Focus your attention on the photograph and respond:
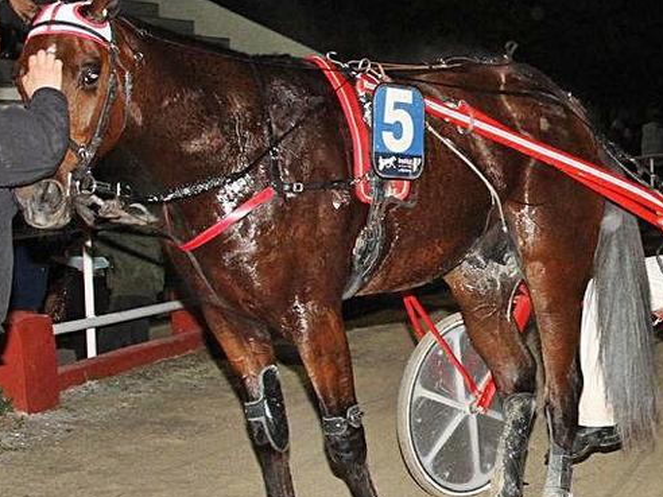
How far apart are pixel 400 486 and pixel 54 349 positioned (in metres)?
2.51

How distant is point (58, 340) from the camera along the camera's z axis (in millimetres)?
9044

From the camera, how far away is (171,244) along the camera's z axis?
4.03m

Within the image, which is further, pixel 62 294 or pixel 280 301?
pixel 62 294

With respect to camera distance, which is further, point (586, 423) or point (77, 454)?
point (77, 454)

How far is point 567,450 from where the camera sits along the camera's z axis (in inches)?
181

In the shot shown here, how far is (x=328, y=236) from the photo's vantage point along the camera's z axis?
3912 mm

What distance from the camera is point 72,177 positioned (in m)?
3.43

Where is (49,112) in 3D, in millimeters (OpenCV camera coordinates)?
(-702, -339, 3161)

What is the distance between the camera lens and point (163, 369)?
7957mm

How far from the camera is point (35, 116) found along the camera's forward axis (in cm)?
313

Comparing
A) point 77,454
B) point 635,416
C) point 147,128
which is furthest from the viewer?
point 77,454

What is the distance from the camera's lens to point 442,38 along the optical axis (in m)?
19.6

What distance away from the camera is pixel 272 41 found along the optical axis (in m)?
16.6

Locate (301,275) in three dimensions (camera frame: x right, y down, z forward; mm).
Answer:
(-94, 84, 3877)

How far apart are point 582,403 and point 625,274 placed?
1.79 feet

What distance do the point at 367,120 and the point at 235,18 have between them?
13037 mm

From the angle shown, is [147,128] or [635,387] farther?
[635,387]

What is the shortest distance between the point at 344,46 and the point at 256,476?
1713 cm

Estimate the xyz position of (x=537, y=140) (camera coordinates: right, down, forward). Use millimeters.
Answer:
(768, -404, 4589)

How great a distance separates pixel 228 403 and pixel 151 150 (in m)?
3.54

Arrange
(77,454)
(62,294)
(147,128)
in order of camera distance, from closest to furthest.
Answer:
1. (147,128)
2. (77,454)
3. (62,294)

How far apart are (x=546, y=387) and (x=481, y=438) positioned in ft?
2.37
